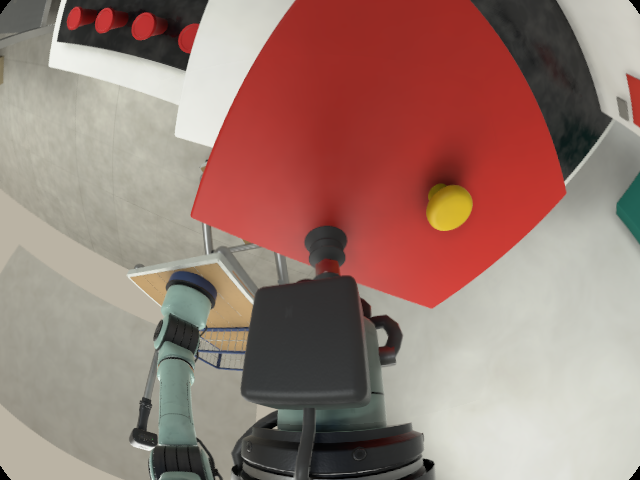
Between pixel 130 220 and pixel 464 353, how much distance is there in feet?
9.162

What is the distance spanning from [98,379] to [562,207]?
18.437ft

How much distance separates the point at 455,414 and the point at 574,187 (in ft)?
4.575

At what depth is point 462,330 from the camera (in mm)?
1130

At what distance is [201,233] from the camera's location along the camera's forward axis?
1.835m

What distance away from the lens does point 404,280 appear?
0.552ft

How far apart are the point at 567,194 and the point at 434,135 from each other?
4.728 feet

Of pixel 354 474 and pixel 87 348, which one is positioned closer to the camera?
pixel 354 474

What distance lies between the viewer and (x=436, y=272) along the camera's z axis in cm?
16.5

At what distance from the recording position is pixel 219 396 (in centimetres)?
323.2

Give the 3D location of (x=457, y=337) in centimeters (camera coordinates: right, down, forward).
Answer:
(80.5, 57.1, 113.9)

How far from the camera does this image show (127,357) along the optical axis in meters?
2.696

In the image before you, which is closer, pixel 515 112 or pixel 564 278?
pixel 515 112

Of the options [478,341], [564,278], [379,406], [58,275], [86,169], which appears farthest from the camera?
[58,275]

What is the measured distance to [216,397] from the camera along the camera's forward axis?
3.191m

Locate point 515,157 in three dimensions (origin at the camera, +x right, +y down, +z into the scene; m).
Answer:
(0.114, -0.048, 0.098)

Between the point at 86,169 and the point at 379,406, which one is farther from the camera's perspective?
the point at 86,169

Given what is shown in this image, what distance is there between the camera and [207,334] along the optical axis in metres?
0.942

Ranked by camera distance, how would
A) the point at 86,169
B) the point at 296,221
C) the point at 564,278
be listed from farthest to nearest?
1. the point at 86,169
2. the point at 564,278
3. the point at 296,221

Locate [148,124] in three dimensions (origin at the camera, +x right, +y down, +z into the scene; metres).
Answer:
(-1.135, -0.764, 1.140)

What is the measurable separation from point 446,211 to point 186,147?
1630mm

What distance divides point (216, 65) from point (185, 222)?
71.31 inches

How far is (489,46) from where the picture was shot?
0.059m
